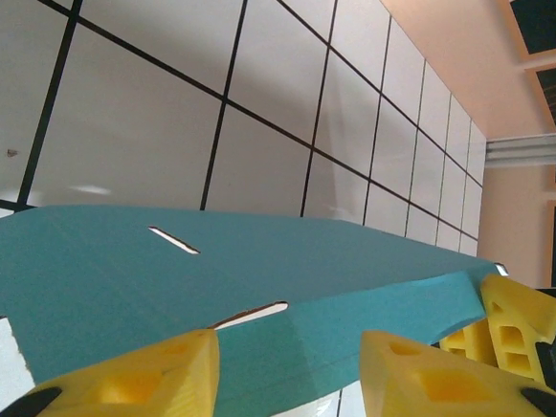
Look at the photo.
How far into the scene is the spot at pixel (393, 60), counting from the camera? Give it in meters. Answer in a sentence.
Measured from the camera, the spot at pixel (393, 60) is 0.438m away.
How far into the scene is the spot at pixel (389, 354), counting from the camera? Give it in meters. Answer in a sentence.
Measured from the camera, the spot at pixel (389, 354) is 0.075m away.
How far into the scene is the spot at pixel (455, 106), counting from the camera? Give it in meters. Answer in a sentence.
Measured from the camera, the spot at pixel (455, 106) is 0.590m away.
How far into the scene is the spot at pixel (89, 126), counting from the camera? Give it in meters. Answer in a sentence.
Measured from the camera, the spot at pixel (89, 126) is 0.199m away.
